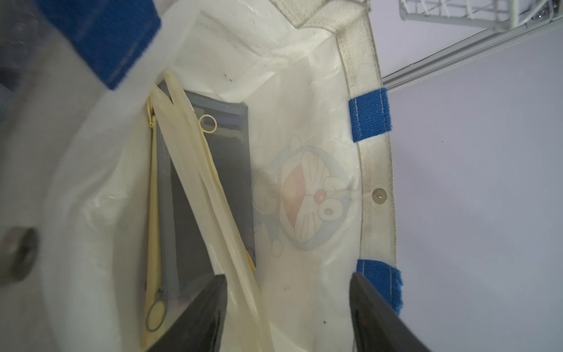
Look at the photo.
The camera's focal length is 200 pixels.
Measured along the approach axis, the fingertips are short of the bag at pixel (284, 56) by 0.155 m.
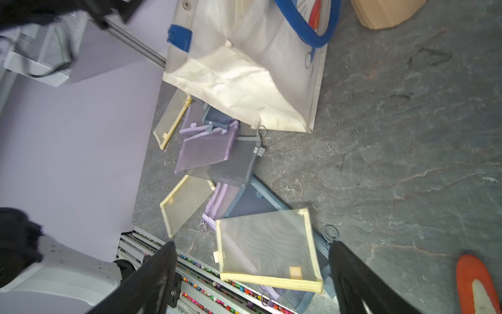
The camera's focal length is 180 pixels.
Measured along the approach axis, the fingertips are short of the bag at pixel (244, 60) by 0.164 m.
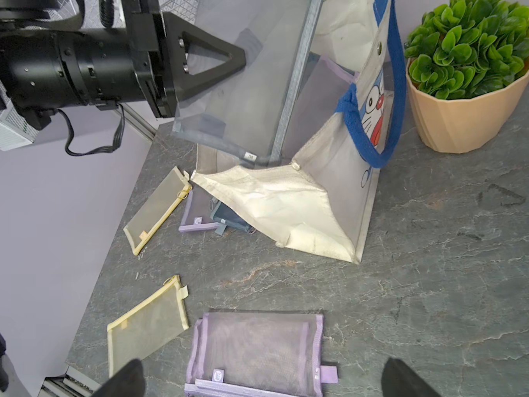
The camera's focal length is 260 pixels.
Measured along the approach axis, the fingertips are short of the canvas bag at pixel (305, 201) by 0.228 m.
